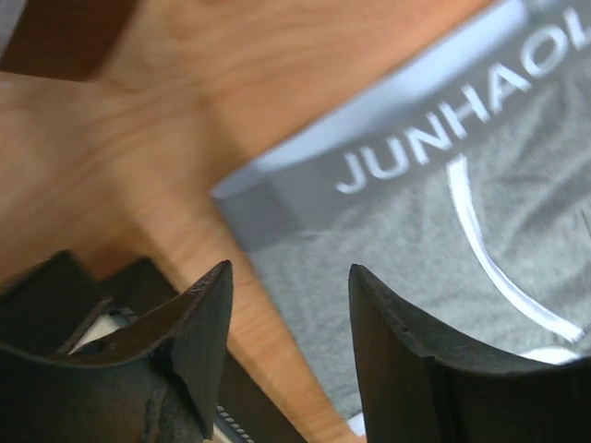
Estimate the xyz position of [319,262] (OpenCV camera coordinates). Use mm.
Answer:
(13, 22, 214)

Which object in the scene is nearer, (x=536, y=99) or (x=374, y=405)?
(x=374, y=405)

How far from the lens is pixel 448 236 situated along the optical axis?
21.3cm

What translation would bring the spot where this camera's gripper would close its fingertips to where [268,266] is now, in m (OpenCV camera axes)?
(-0.013, 0.005, 0.063)

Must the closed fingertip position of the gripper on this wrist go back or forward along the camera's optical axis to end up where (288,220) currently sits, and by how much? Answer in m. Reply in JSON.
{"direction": "forward", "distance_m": 0.053}

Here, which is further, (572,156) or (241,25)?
(572,156)

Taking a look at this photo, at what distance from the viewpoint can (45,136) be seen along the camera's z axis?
6.91 inches

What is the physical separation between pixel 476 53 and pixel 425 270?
0.112m

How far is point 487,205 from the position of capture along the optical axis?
208 mm

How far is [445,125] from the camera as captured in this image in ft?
0.616

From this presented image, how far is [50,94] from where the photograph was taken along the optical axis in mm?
169

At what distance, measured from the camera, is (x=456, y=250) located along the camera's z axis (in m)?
0.217

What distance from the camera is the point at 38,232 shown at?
19.3 centimetres

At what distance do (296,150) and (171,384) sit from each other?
13.4 centimetres

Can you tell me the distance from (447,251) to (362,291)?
0.117 m

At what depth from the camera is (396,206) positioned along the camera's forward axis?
0.203m

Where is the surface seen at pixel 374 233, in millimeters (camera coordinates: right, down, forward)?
(41, 6, 209)

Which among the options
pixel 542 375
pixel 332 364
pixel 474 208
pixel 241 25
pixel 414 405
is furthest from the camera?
pixel 332 364

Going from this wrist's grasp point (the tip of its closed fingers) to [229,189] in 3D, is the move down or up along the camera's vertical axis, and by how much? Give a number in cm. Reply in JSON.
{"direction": "up", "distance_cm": 3.4}

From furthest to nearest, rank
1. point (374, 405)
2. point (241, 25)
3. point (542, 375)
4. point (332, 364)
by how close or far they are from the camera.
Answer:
point (332, 364), point (241, 25), point (374, 405), point (542, 375)

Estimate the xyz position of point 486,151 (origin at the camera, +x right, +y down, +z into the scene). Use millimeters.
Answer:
(94, -34, 196)

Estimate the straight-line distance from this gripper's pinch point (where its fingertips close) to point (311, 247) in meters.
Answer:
0.062

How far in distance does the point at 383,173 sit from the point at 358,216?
0.025m

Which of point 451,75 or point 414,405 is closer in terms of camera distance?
point 414,405

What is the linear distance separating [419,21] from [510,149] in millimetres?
77

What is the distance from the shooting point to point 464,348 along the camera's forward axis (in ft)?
0.247

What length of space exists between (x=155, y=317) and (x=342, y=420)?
21.7 centimetres
